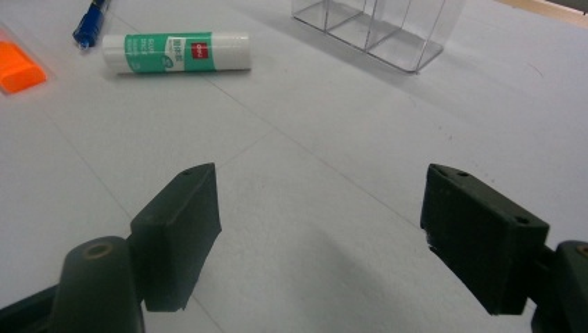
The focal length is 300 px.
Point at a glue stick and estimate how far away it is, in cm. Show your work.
Location: (193, 52)
Endpoints: (104, 54), (248, 50)
Apparent size = sqrt((248 - 104)**2 + (54 - 50)**2) = 144 px
True size ~ 9.4 cm
Depth = focal length * true size / apparent size = 300 * 9.4 / 144 = 19.6 cm
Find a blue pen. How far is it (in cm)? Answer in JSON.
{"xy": [86, 32], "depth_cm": 23.0}
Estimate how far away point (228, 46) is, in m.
0.203
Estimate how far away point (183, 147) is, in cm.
17.4
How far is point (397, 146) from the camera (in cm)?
18.1
